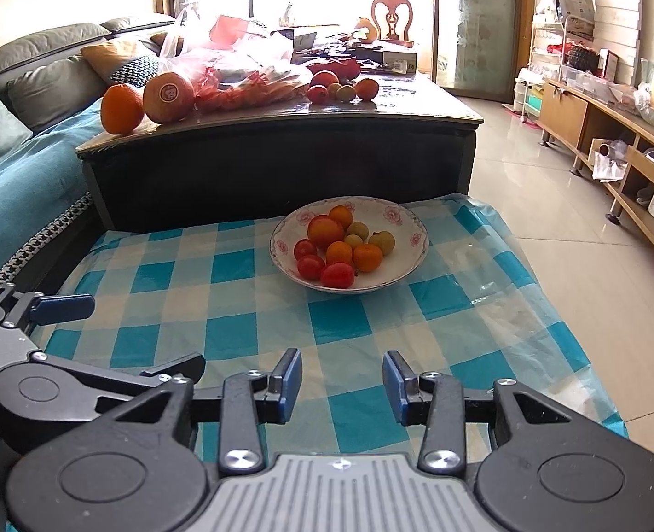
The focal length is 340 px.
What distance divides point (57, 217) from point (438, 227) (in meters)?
0.58

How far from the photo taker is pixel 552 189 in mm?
1099

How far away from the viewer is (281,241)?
38.7cm

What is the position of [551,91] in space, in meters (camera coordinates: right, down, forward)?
(1.078, -0.866, 1.249)

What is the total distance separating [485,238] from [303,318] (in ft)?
0.76

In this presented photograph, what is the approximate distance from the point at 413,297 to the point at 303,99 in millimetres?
324

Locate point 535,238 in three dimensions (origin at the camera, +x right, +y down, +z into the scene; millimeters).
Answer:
(601, -85, 857)

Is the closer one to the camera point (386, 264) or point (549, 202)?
point (386, 264)

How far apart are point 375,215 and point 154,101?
0.34 meters

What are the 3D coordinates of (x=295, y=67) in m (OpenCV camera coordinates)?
(-0.054, -0.326, 0.493)

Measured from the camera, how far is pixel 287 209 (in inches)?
18.59

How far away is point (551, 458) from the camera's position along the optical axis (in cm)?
4.8

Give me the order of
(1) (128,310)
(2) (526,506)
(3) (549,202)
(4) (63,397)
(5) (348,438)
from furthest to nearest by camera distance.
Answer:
1. (3) (549,202)
2. (1) (128,310)
3. (5) (348,438)
4. (4) (63,397)
5. (2) (526,506)

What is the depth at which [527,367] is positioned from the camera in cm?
25.3

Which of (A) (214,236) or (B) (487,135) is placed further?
(B) (487,135)

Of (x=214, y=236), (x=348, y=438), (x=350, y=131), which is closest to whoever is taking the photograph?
(x=348, y=438)

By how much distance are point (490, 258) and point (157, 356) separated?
1.206ft

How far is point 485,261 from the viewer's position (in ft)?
1.16

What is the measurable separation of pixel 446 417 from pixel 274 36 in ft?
1.99

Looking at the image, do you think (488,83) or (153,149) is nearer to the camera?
(153,149)

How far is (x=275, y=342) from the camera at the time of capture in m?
0.31

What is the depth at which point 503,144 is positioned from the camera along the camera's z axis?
1475 mm

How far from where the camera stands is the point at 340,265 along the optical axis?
330mm
